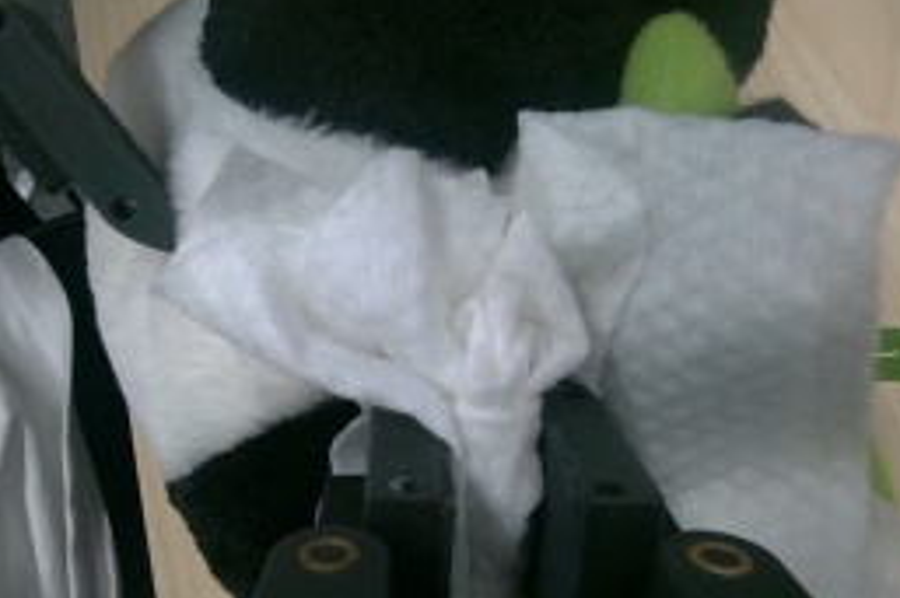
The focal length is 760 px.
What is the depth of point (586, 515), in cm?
7.3
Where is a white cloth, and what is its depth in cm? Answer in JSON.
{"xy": [653, 264], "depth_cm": 8.9}
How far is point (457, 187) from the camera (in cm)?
8.9
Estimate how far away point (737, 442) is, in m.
0.095
